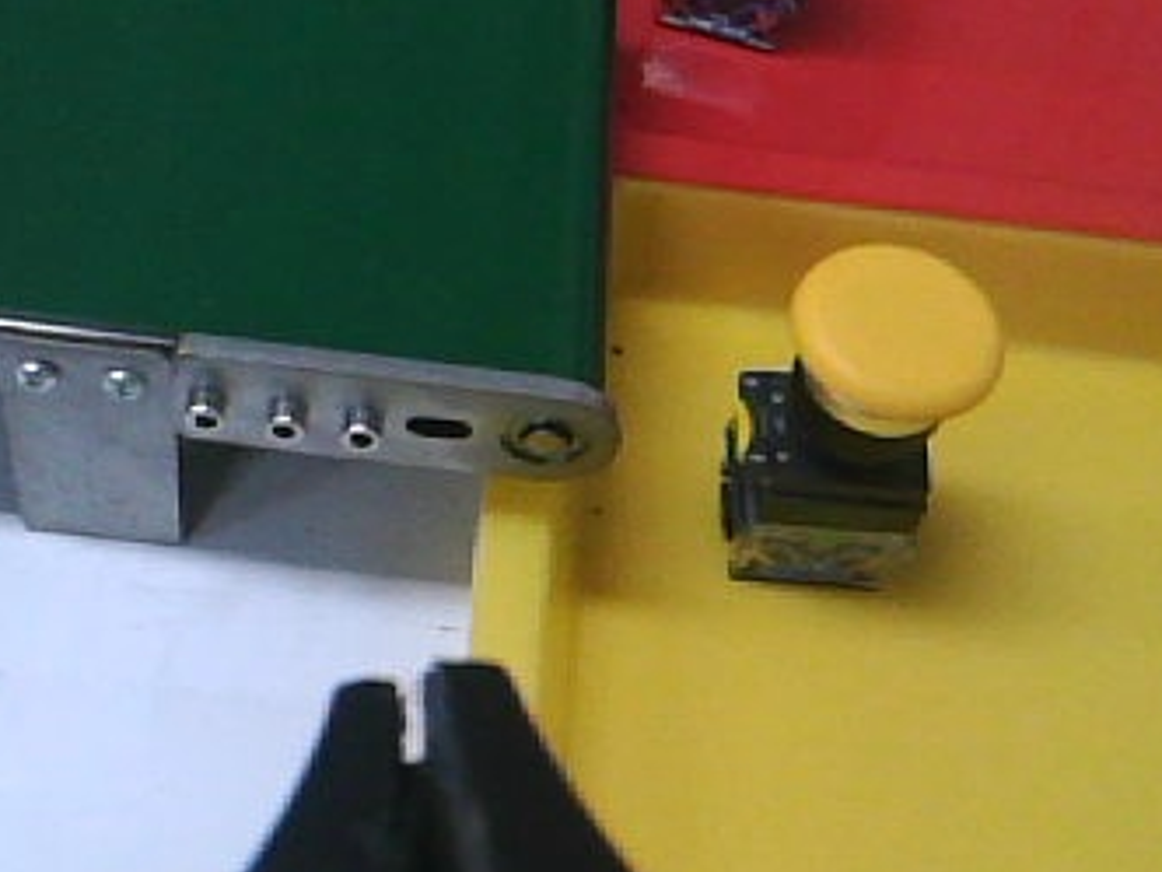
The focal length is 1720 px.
Operator: In the real world, how wide is the yellow button (centimetres)?
Robot: My estimate is 3.6 centimetres.
Operator: In this picture, how far from the camera is the yellow button (centimetres)?
Robot: Around 31.0 centimetres.
